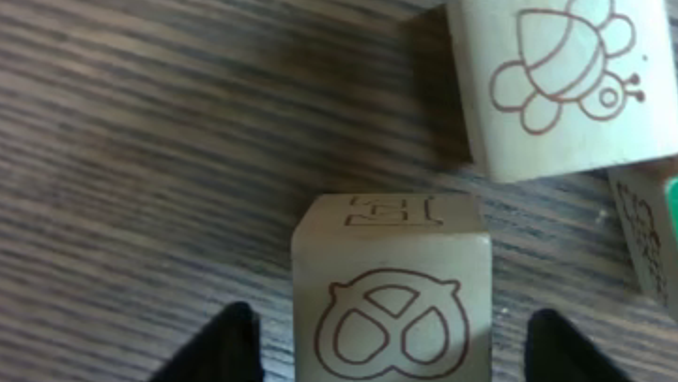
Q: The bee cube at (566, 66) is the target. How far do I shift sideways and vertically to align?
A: right by 2.3 centimetres and up by 4.1 centimetres
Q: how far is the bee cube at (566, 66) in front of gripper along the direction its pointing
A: 1.1 centimetres
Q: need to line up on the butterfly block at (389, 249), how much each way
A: left by 0.2 centimetres and up by 1.8 centimetres
